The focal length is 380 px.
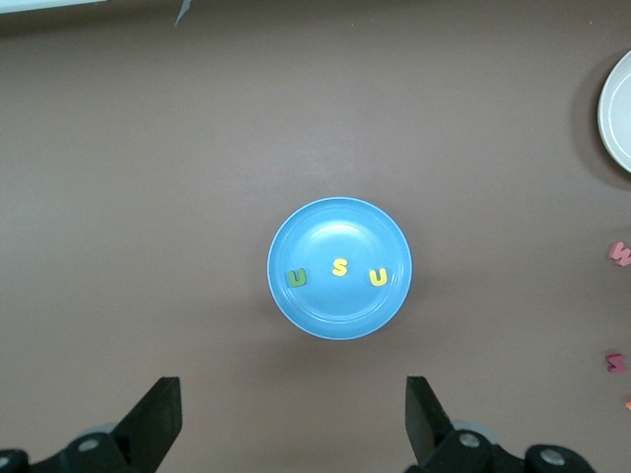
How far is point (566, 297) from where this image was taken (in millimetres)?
546

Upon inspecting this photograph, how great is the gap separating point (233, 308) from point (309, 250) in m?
0.14

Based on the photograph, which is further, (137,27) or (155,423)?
(137,27)

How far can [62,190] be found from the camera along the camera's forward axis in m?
0.55

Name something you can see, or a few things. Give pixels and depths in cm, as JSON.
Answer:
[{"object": "blue plate", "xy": [335, 222], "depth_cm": 53.8}]

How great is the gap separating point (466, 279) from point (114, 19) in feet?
2.04

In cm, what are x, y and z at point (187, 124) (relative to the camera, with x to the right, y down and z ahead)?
(-18.6, -16.5, 54.1)

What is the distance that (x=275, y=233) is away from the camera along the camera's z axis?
1.795 feet

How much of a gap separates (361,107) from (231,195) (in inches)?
8.73

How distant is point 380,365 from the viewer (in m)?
0.55

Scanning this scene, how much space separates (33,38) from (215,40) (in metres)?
0.26

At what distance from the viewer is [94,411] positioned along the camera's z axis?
1.850 feet

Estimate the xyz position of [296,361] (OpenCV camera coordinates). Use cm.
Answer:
(-3.2, 17.5, 55.6)

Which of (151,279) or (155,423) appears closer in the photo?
(155,423)

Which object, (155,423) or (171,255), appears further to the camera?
(171,255)

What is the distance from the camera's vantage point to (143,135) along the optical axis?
543mm

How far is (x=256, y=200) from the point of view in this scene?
0.55 meters

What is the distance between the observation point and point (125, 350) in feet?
1.83
